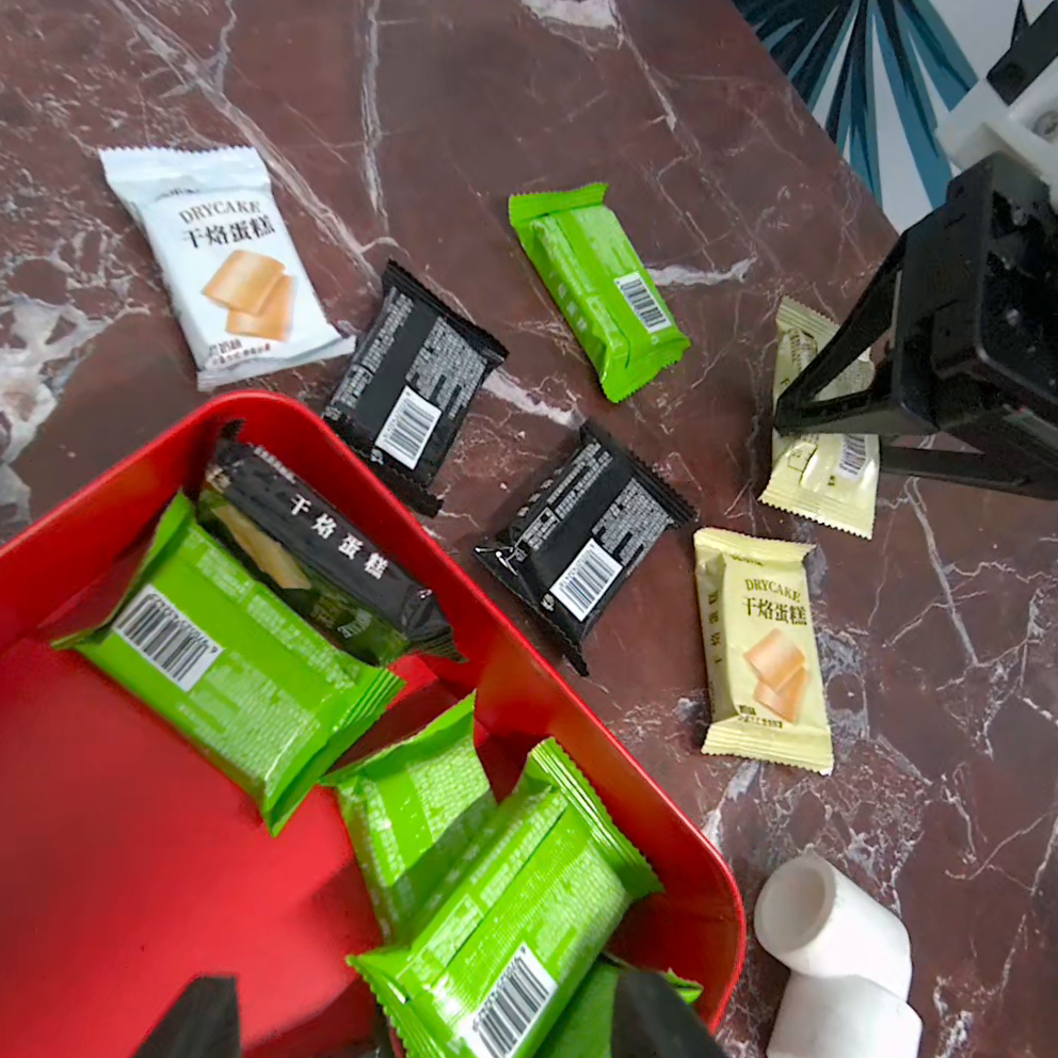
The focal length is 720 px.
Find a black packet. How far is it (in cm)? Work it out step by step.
Position in the image: (421, 362)
Edge pixels: (350, 362), (466, 413)
Apparent size = √((466 - 350)² + (413 - 362)²) = 127 px
True size ≈ 4.3 cm
Distance from the camera = focal length × true size / apparent size = 720 × 4.3 / 127 = 24.4 cm
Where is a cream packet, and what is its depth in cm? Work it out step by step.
Position in the image: (202, 202)
Edge pixels: (165, 279), (284, 226)
Apparent size = √((284 - 165)² + (279 - 226)²) = 130 px
True size ≈ 4.5 cm
Distance from the camera = focal length × true size / apparent size = 720 × 4.5 / 130 = 24.9 cm
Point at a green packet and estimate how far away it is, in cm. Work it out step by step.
Position in the image: (202, 645)
Edge pixels: (132, 582), (337, 757)
Apparent size = √((337 - 132)² + (757 - 582)²) = 270 px
True size ≈ 7.1 cm
Distance from the camera = focal length × true size / apparent size = 720 × 7.1 / 270 = 18.9 cm
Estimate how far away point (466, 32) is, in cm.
33.1
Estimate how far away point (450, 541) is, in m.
0.252
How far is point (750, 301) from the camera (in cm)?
34.9
